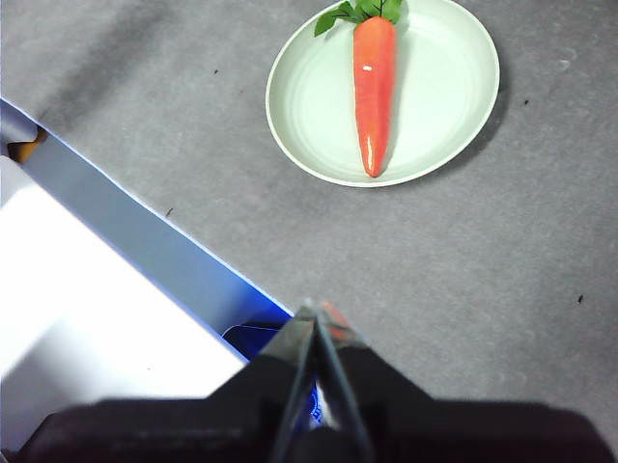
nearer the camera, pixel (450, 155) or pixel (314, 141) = pixel (450, 155)
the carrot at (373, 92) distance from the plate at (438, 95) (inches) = 2.4
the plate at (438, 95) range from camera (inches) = 15.0
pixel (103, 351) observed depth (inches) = 15.1
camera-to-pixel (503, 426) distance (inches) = 2.1
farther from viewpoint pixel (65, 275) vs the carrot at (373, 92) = pixel (65, 275)
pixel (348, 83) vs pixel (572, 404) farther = pixel (348, 83)
